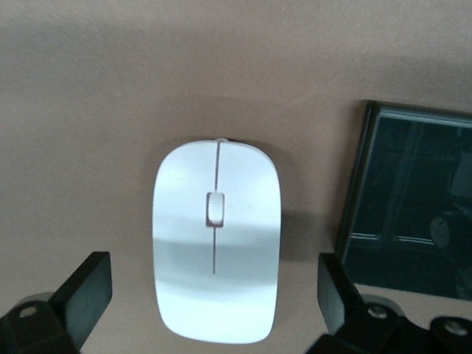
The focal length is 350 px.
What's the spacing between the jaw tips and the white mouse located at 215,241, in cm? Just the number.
2.3
